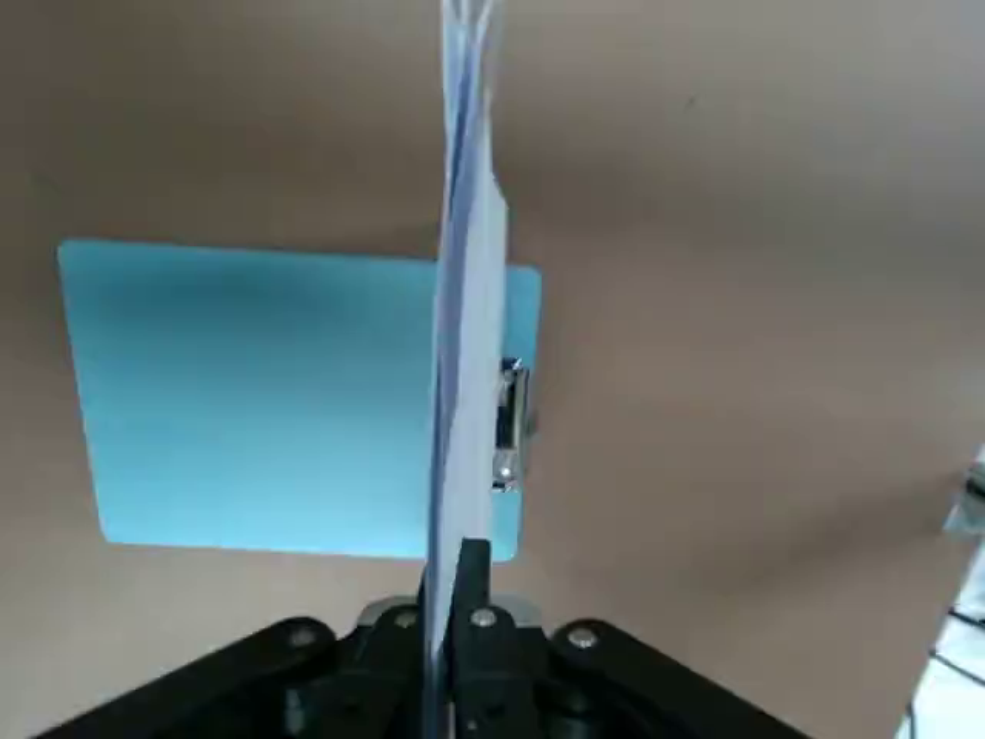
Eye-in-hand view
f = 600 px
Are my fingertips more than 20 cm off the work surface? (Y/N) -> Y.
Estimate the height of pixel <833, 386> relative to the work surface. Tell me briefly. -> Relative to the work surface, the height of pixel <833, 386> is 0.0 cm.
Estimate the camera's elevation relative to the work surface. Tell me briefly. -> The camera is 39.0 cm above the work surface.
